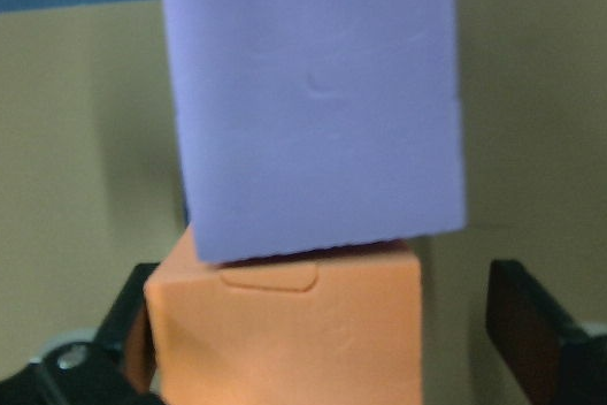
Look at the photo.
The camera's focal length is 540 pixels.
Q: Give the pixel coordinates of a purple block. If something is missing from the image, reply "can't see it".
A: <313, 94>
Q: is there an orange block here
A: yes
